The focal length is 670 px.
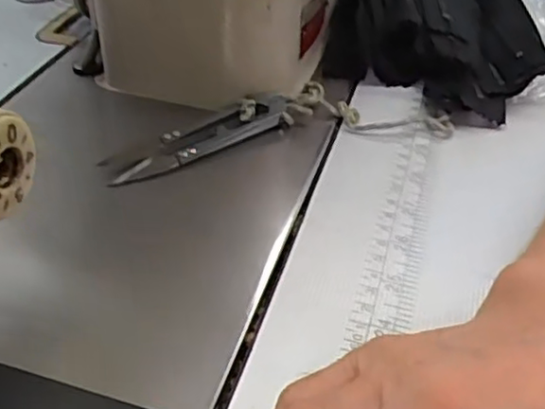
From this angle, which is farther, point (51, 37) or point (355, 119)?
point (51, 37)

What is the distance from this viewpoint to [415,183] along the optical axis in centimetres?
32.6

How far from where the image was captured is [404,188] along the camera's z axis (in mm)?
322

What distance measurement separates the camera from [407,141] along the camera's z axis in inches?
13.91

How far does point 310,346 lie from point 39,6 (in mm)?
340

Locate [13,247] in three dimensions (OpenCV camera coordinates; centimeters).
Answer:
(-12.6, 2.1, 31.7)

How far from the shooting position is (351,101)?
1.258ft

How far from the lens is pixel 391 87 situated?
398 mm

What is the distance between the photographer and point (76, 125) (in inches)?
13.40

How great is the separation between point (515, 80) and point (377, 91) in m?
0.076

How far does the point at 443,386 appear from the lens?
0.172m

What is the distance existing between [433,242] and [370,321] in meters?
0.058

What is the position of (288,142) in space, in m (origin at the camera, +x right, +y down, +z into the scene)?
(0.008, -0.033, 0.360)

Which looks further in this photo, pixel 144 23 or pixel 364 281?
pixel 144 23

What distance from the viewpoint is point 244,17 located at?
0.346 metres

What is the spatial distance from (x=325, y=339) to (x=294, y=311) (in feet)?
0.055

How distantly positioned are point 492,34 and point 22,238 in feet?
0.981

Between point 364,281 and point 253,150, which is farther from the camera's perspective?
point 253,150

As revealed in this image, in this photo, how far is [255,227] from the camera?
14.29 inches

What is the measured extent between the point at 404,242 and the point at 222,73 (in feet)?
0.502

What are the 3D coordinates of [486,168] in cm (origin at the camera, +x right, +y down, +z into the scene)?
(10.8, -1.8, 34.2)

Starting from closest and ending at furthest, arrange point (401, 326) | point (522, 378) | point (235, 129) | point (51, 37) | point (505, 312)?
point (522, 378) → point (505, 312) → point (401, 326) → point (235, 129) → point (51, 37)

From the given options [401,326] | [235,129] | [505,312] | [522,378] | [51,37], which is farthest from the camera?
[51,37]
